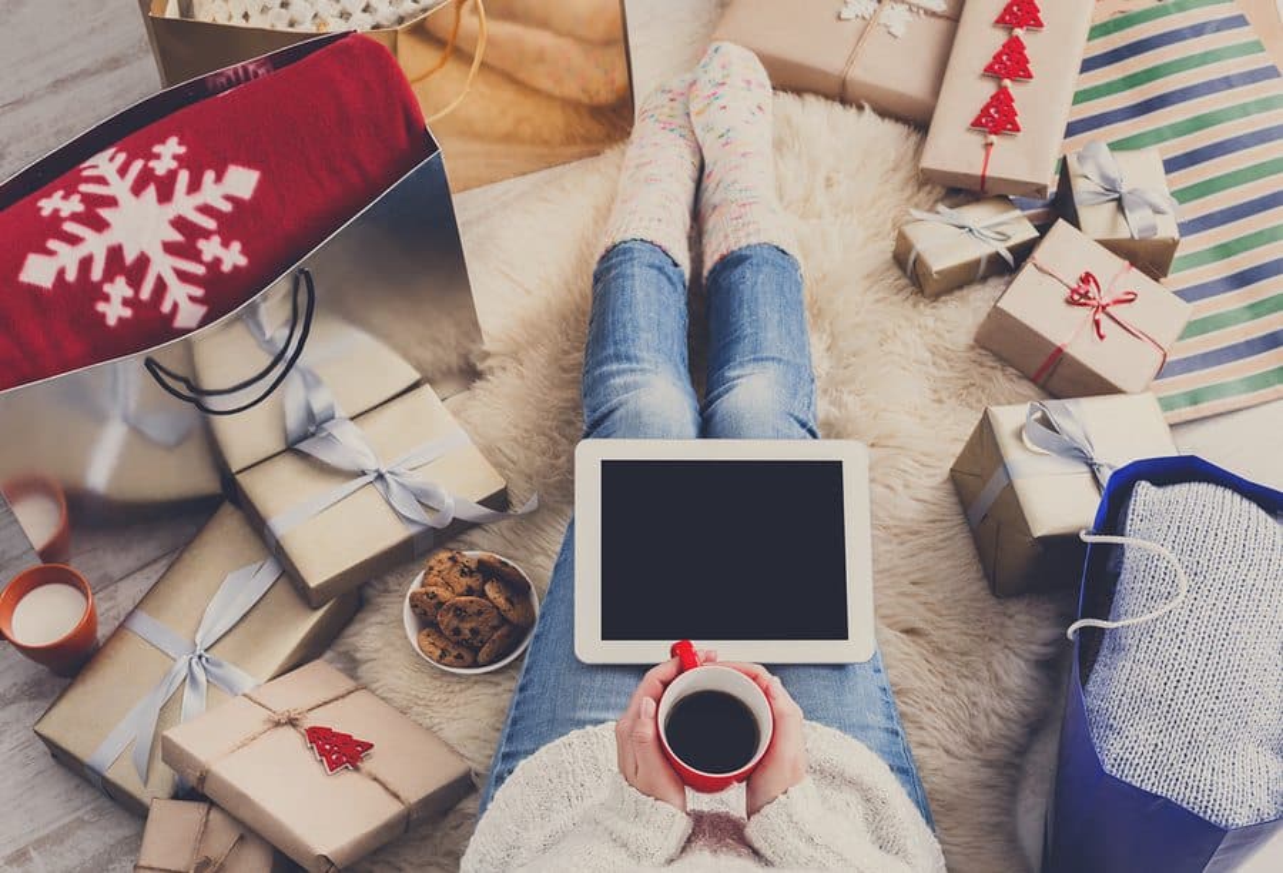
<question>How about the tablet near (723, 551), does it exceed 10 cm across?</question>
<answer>Yes</answer>
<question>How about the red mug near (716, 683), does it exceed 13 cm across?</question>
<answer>No</answer>
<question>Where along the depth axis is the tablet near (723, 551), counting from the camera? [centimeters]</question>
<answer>128.7</answer>
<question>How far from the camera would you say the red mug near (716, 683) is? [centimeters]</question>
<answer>114.3</answer>
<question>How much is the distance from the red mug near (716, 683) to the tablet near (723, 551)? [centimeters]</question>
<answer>16.8</answer>
